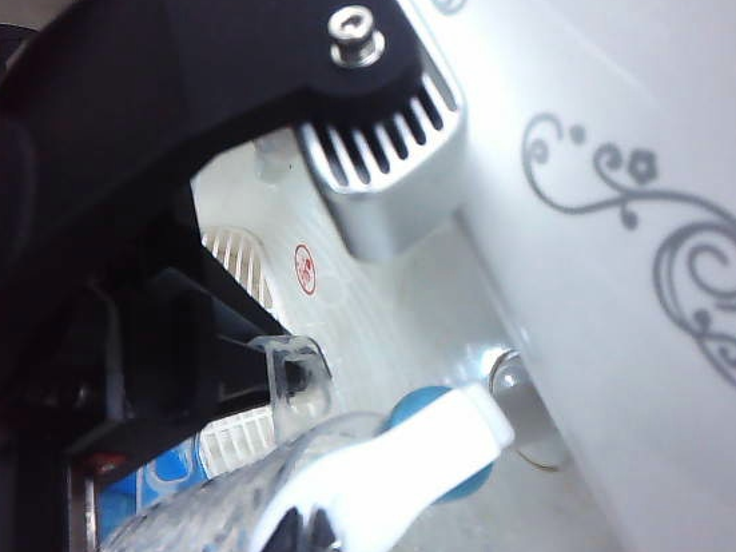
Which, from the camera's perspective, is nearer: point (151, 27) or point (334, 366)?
point (151, 27)

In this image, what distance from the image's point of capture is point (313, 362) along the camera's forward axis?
17.4 centimetres

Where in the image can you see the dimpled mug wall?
[197, 537]

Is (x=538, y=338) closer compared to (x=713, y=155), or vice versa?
(x=713, y=155)

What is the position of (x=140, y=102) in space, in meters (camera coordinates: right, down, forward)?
(-0.033, -0.025, 0.088)

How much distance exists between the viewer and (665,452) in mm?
86

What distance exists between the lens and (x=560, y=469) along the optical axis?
0.160 metres

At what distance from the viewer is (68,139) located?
97 mm

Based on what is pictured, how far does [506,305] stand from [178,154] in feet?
0.201

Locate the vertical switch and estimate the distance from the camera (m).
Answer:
(397, 472), 0.107 m

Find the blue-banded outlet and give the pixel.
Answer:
(416, 409)

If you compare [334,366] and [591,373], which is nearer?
[591,373]

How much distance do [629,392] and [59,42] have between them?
11.1 cm

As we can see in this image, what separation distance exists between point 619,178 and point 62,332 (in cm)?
9.3

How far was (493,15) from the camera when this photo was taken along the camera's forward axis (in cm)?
9.8

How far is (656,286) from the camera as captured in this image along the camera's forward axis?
0.081 metres

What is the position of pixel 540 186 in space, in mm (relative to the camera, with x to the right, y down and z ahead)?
(27, -14, 96)

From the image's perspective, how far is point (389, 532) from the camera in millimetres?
103

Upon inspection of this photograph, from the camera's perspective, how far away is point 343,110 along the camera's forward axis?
3.09 inches
